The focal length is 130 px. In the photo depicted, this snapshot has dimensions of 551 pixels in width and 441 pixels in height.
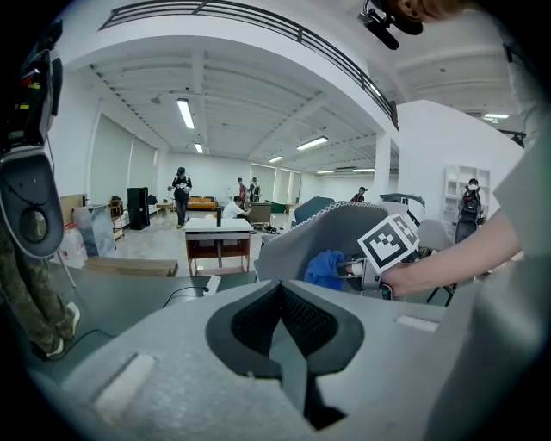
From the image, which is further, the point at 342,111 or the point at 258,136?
the point at 258,136

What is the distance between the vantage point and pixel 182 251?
2010mm

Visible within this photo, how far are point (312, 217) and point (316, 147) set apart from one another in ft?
15.69

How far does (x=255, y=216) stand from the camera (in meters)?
3.96

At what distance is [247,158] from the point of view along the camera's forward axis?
199.37 inches

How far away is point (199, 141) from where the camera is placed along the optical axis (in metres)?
3.99

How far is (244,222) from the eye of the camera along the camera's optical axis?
1.38 metres

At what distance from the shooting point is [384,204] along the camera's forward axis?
4.391 ft

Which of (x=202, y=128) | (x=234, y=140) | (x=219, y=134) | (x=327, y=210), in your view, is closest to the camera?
(x=327, y=210)

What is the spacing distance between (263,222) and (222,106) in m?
3.29

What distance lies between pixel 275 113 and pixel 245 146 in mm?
2637

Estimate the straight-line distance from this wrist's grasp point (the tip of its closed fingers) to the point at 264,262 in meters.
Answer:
0.26

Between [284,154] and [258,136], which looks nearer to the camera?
[258,136]

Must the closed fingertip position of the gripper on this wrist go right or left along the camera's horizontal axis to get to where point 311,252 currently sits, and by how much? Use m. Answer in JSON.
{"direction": "right", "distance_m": 0.066}

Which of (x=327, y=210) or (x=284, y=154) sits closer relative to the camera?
(x=327, y=210)

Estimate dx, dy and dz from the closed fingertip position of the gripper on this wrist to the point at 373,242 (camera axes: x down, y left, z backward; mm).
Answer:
(-16, -141, -64)

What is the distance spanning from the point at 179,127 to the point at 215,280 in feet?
14.49

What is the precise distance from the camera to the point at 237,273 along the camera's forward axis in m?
1.20

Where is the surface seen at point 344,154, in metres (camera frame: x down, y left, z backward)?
(-2.283, -2.404, -4.067)

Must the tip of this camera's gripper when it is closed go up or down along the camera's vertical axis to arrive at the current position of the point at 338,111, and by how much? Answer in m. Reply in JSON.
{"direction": "up", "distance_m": 2.153}

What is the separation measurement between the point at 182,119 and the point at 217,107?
123.0 centimetres

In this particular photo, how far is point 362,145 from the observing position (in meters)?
2.85

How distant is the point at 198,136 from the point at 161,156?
1.82 metres

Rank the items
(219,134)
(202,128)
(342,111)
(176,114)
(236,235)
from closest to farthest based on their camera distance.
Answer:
(236,235) → (342,111) → (176,114) → (202,128) → (219,134)

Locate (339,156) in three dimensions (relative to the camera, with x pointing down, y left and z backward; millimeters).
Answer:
(-2313, -2312, -4297)

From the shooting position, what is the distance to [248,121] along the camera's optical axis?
9.277 feet

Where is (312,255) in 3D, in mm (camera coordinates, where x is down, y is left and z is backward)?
(82, -77, -276)
